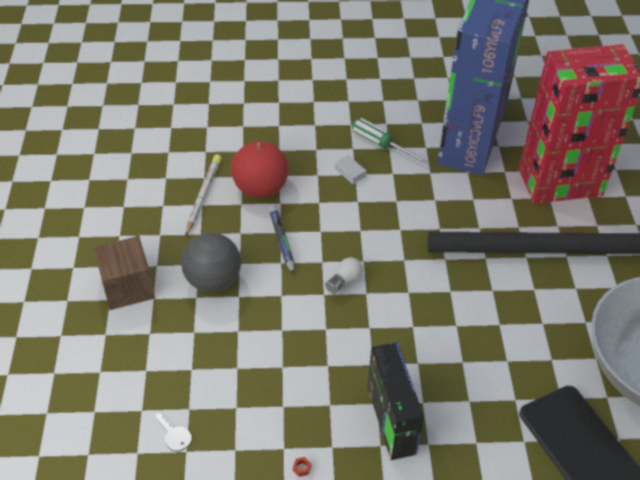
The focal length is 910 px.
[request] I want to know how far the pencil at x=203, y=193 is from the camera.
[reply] Roughly 1.114 meters from the viewpoint.
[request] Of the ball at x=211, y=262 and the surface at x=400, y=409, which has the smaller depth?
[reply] It looks like the surface at x=400, y=409 is nearer.
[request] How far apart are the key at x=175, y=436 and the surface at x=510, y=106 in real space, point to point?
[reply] ~0.651 meters
